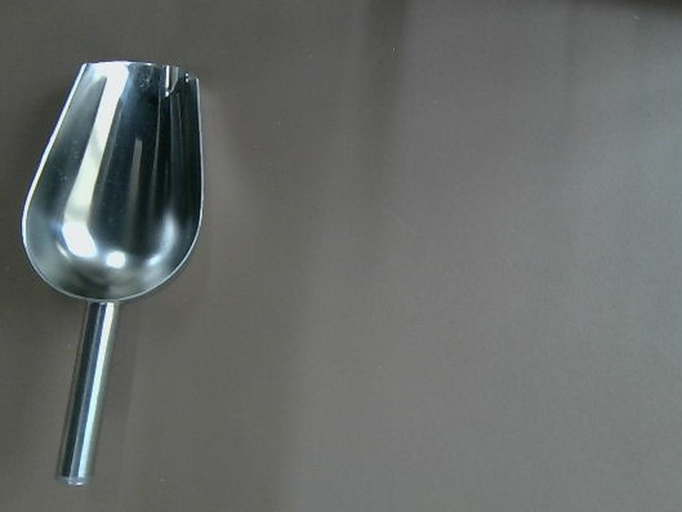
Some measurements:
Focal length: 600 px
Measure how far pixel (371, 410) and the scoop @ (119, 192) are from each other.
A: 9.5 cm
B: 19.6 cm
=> B
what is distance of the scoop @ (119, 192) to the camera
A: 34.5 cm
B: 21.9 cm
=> A
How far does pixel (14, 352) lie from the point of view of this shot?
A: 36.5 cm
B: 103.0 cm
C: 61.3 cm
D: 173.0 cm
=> A
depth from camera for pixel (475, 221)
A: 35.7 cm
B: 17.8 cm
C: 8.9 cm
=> A
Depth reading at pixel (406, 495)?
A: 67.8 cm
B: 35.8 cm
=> B
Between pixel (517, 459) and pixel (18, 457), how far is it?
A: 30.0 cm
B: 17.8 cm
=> A
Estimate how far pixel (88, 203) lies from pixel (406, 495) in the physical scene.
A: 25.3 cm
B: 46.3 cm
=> A
